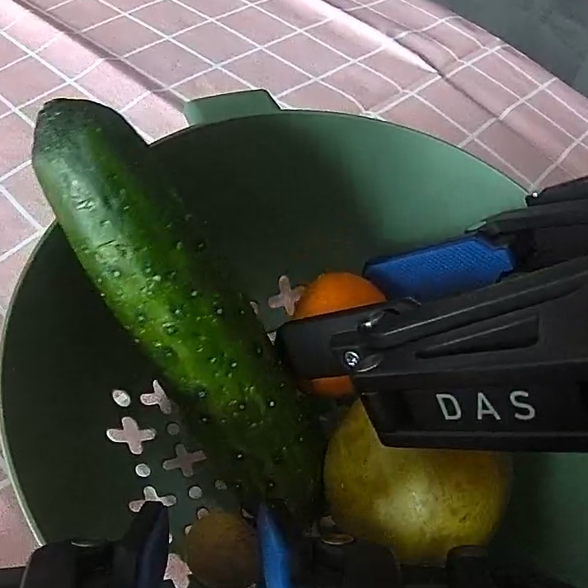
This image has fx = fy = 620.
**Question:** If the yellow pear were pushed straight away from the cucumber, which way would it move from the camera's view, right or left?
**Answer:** right

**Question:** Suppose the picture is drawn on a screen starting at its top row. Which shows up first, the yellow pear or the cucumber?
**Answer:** the cucumber

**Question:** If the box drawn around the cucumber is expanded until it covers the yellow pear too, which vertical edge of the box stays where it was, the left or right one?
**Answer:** left

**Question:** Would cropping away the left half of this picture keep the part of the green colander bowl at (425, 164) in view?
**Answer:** yes

